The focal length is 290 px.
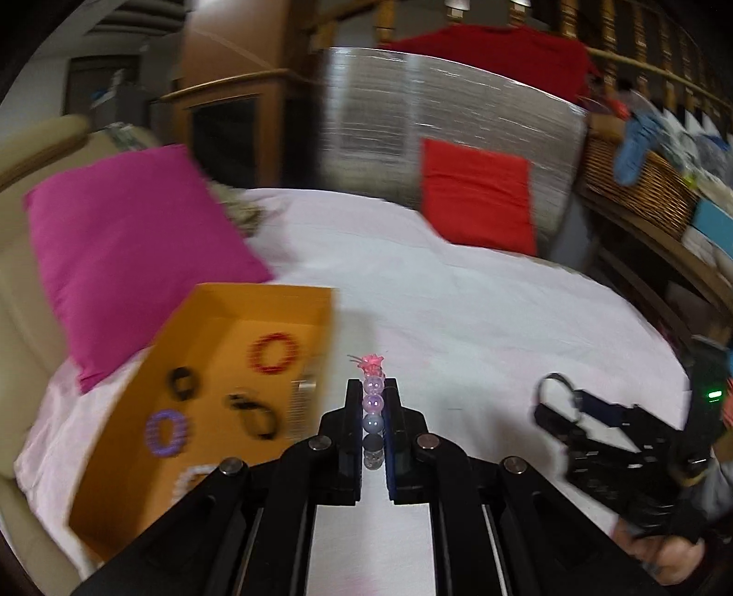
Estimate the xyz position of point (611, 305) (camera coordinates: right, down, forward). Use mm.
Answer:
(637, 7, 535)

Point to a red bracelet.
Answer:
(274,352)

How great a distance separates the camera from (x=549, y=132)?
29.73 inches

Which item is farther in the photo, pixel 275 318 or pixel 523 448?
pixel 275 318

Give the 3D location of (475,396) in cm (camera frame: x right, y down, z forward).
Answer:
(13.0, 11.6, 30.5)

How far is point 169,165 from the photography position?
1.246ft

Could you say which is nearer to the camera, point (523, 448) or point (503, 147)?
point (523, 448)

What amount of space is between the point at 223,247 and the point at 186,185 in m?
0.141

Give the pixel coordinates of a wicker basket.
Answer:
(645, 181)

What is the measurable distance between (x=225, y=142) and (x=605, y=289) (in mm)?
1251

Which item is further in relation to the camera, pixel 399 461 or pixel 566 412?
pixel 566 412

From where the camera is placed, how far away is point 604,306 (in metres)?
0.521

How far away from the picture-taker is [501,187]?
817 millimetres

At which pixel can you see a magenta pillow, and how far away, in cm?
(132,255), 28.4 cm

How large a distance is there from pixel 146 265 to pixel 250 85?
2.179 feet

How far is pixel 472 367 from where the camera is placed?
341 millimetres

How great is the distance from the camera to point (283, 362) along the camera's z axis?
315 mm

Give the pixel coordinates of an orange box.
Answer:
[136,464]

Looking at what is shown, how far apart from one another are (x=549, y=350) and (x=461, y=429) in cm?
21.9

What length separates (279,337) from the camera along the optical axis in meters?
0.350

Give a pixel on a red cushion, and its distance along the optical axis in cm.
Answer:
(479, 200), 80.6 cm

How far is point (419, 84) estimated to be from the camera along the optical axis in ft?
2.486
